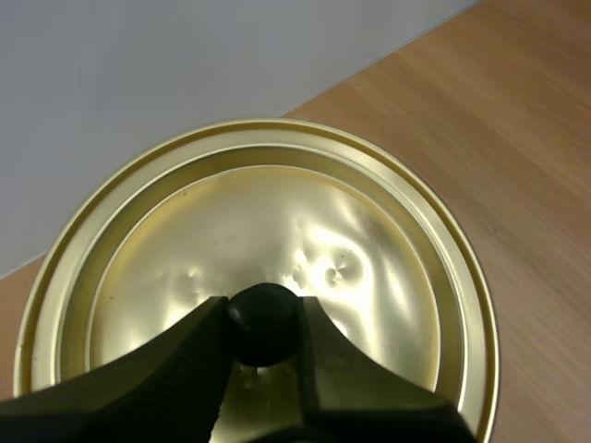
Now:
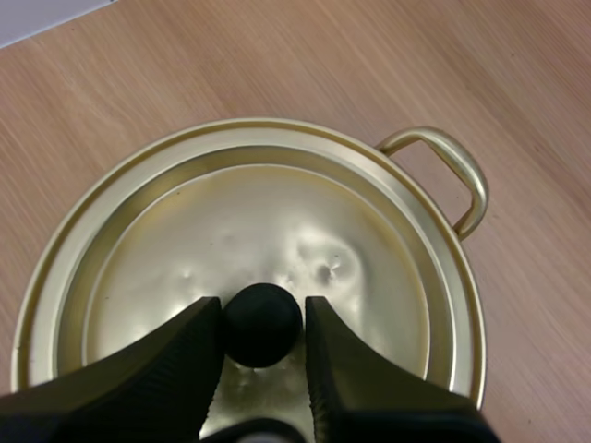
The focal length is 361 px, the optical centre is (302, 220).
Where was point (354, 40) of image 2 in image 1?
hidden
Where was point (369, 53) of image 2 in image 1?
hidden
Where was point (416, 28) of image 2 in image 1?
[398, 153]
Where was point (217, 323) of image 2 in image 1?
on the gripper
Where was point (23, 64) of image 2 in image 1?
hidden
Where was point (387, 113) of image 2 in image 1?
hidden
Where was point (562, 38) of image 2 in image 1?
[510, 147]
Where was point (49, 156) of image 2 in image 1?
hidden
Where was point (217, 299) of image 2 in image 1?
on the gripper
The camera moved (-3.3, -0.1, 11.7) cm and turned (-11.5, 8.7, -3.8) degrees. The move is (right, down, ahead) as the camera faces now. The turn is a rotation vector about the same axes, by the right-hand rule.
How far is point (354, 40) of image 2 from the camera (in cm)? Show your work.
Match in image 1: hidden, so can't triangulate
Estimated depth ~ 26.2 cm
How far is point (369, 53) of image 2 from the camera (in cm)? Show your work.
Match in image 1: hidden, so can't triangulate
Estimated depth ~ 26.0 cm
